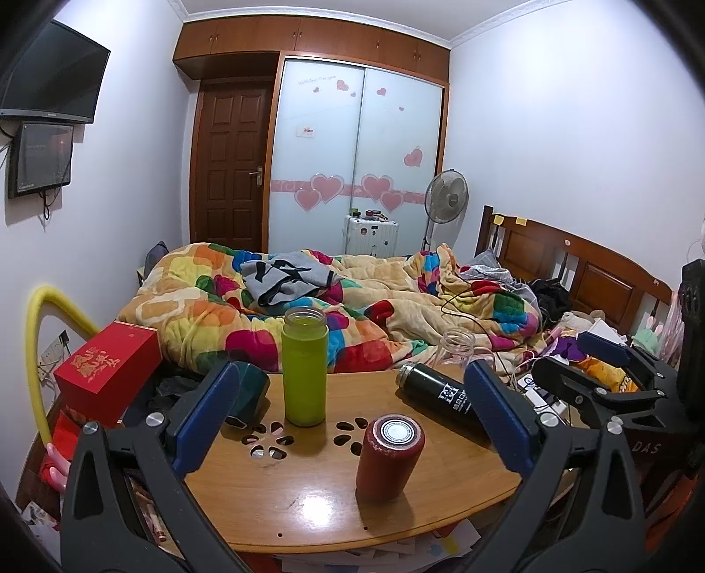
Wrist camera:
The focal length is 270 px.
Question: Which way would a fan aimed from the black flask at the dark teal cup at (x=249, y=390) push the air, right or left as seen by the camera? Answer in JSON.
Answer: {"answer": "left"}

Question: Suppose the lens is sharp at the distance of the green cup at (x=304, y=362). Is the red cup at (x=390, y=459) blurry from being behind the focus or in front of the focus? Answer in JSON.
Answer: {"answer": "in front of the focus"}

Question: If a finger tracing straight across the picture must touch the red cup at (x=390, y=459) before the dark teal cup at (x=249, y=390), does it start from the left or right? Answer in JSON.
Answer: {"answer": "right"}

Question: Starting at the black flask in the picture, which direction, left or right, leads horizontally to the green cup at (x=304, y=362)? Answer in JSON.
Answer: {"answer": "left"}

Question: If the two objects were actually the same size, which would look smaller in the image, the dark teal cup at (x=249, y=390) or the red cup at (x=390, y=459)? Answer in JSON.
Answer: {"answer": "the dark teal cup"}

